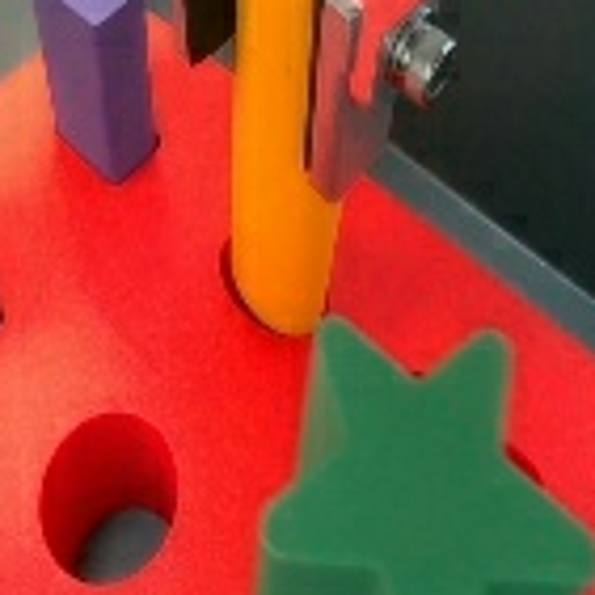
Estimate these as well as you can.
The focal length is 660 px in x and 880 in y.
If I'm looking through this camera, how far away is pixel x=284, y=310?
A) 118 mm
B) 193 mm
B
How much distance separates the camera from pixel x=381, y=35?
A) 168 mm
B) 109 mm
B
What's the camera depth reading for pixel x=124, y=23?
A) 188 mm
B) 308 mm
A
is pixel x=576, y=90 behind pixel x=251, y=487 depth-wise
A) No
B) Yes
B
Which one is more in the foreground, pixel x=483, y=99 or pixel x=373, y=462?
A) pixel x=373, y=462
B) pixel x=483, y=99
A
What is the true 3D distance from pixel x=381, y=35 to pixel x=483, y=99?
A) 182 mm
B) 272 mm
A
